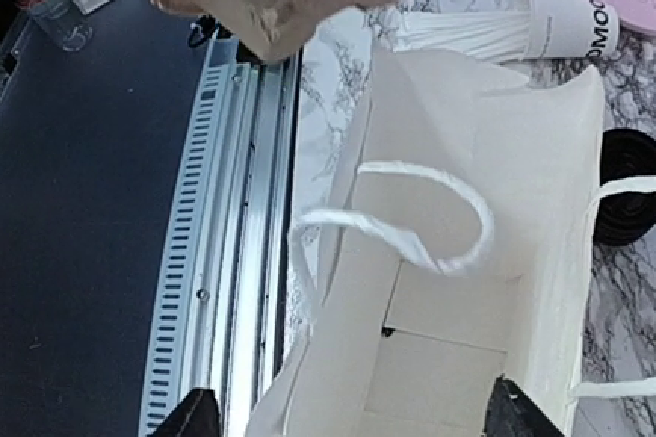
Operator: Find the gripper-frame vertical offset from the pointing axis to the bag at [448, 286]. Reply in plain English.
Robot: Shift 21.3 centimetres down.
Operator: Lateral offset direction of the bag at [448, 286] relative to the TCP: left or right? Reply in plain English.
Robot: Should be right.
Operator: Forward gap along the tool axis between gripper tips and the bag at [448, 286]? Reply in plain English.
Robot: Close to 28.4 centimetres.
